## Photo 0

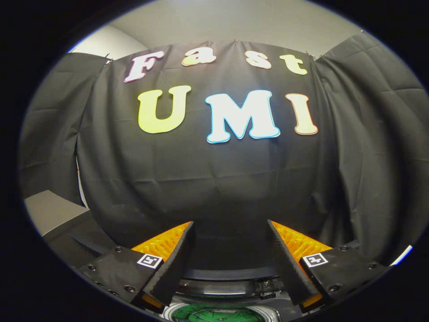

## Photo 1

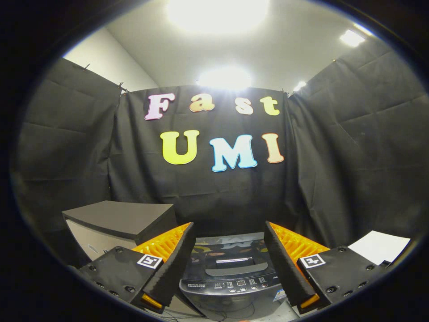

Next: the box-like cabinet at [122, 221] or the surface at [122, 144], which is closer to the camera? the box-like cabinet at [122, 221]
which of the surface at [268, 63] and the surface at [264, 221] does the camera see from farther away the surface at [268, 63]
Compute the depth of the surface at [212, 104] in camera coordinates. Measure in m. around 1.286m
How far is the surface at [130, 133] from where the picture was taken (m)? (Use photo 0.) around 0.718m
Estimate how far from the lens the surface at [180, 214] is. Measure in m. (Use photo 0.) around 0.690m
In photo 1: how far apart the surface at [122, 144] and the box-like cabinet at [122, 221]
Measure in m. around 0.942m
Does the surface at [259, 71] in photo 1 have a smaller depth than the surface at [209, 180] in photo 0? nope
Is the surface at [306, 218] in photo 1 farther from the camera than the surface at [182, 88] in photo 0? yep
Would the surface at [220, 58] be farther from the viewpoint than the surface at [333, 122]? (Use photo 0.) yep
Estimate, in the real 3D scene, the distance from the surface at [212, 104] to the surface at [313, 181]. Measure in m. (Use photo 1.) around 1.164m
